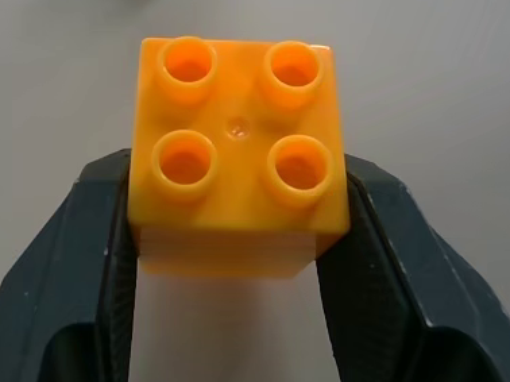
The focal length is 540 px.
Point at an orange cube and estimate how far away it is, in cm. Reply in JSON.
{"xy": [239, 159], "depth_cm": 8.0}
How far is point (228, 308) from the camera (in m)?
0.092
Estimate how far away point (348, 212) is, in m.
0.078
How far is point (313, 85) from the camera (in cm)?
8.0
